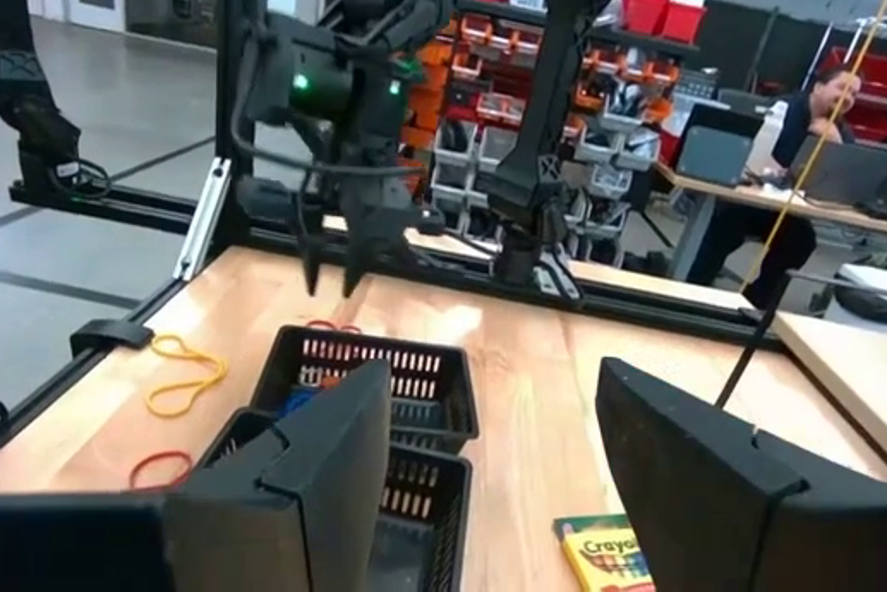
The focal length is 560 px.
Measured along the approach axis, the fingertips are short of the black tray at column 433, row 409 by 12.3 inches.
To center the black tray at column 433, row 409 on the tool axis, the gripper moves 0.6 inches left and 8.3 inches down.
